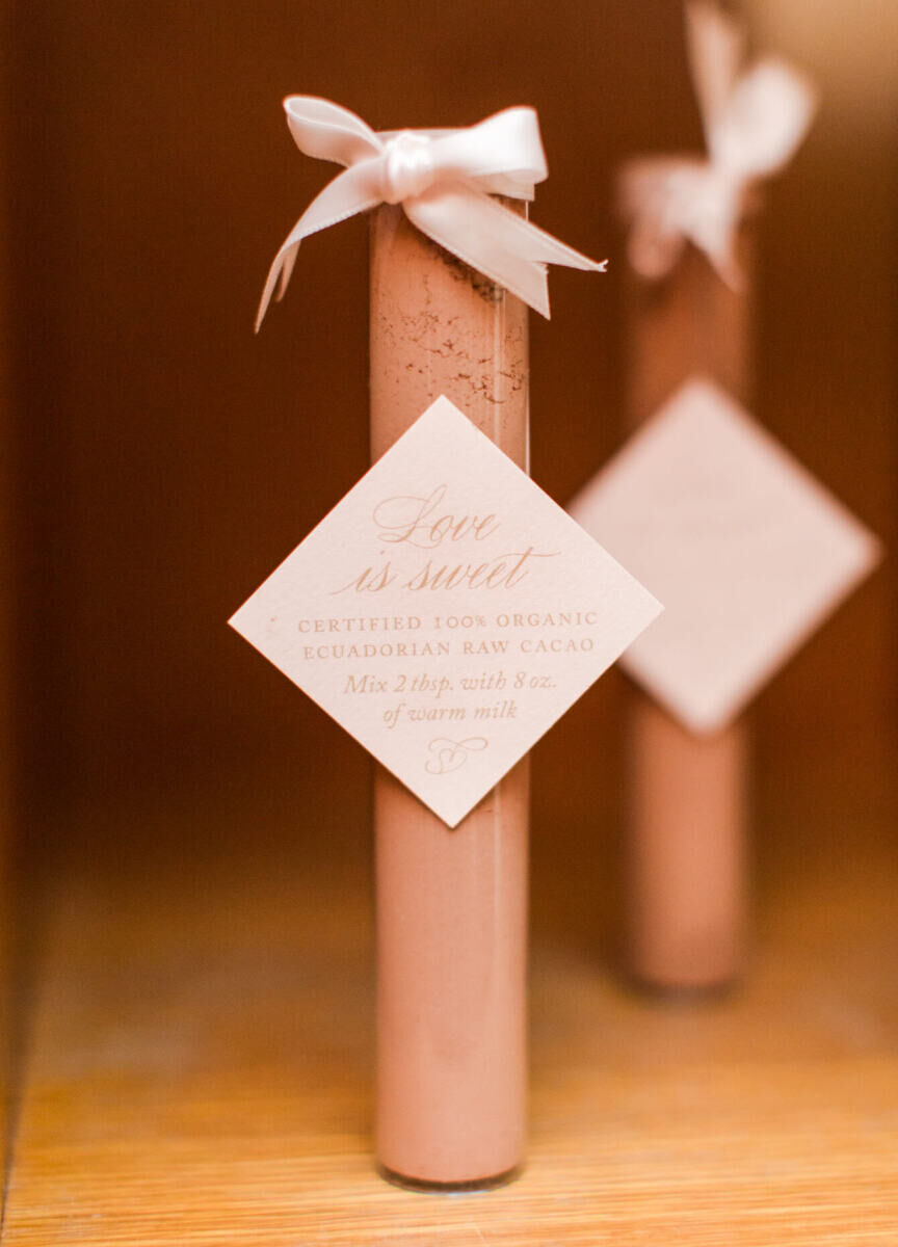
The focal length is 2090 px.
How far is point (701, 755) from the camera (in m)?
0.465
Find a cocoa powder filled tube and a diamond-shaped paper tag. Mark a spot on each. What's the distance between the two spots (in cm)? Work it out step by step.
Cocoa powder filled tube: at (416, 849), depth ~ 35.4 cm
Diamond-shaped paper tag: at (444, 611), depth ~ 35.2 cm
Offset in the image plane ~ 4.1 cm
Depth offset = 35.4 - 35.2 = 0.2 cm
Distance = sqrt(offset in the image plane**2 + depth offset**2) = sqrt(4.1**2 + 0.2**2) = 4.1 cm
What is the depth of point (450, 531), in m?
0.350
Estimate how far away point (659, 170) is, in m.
0.457
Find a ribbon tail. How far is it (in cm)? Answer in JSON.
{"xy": [495, 241], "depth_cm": 34.3}
